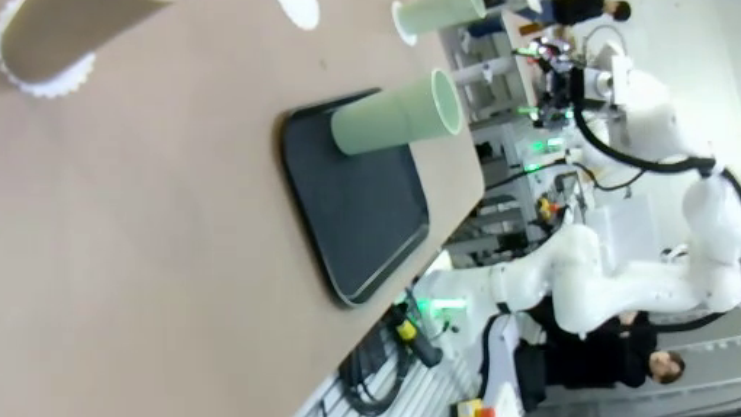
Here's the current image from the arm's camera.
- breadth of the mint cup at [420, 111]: 7.1 cm.
